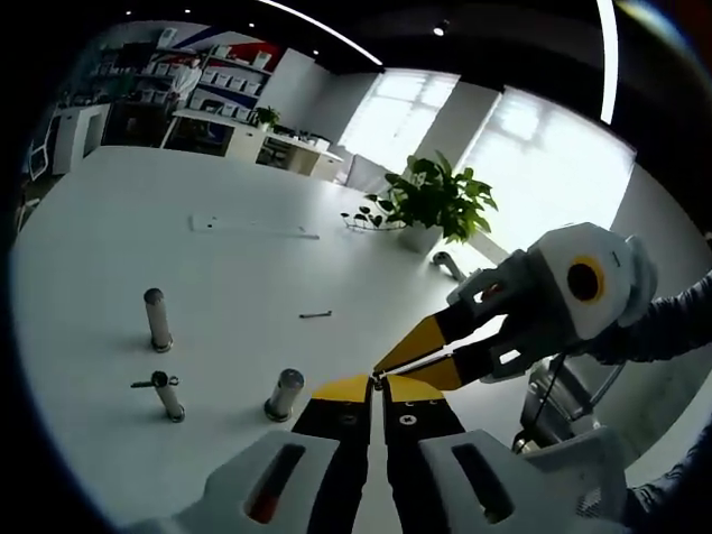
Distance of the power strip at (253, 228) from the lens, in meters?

Roughly 0.446 meters.

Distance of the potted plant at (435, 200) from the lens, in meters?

Roughly 0.722 meters.

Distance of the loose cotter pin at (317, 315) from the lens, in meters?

Roughly 0.329 meters.

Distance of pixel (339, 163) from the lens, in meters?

Roughly 3.145 meters.

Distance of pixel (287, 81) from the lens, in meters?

Roughly 3.748 meters.

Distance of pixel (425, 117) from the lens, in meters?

Roughly 2.763 meters.

